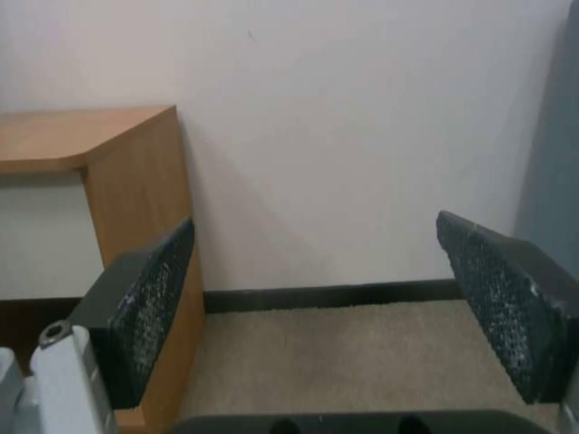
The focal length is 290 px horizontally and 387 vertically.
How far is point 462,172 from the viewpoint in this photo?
0.741 meters

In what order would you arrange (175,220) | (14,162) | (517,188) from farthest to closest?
(517,188)
(175,220)
(14,162)

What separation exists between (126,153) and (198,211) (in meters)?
0.300

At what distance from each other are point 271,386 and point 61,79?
2.305ft

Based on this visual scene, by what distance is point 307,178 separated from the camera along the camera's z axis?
732 mm

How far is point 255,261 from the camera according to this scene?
2.641 feet

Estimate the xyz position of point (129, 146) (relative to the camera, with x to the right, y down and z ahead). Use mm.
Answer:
(-261, -86, 470)

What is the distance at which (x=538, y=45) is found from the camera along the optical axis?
650 mm

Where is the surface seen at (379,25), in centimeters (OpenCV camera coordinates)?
(19.2, -31.0, 62.8)

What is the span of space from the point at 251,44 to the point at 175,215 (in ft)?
1.071

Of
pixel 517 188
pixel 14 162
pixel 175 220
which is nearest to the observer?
pixel 14 162

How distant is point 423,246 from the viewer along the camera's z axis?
80.6 centimetres

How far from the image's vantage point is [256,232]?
2.547 ft

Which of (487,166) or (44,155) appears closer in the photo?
(44,155)

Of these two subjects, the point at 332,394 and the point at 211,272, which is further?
the point at 211,272

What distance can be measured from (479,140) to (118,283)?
83.1cm

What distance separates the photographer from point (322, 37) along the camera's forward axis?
24.92 inches

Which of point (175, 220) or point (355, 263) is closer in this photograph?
point (175, 220)

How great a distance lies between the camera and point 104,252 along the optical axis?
41.3cm

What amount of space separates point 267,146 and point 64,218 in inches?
16.49

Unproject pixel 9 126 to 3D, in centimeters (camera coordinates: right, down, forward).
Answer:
(-52.2, -12.6, 53.6)

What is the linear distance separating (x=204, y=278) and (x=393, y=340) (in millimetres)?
524

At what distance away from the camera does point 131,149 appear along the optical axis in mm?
476
